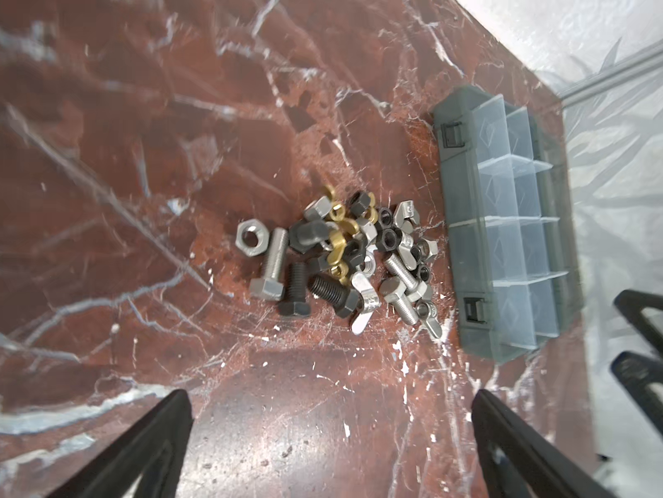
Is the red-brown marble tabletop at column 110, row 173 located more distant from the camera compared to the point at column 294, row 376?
no
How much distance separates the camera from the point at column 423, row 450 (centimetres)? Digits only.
28.9
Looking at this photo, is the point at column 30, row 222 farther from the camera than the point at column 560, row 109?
no
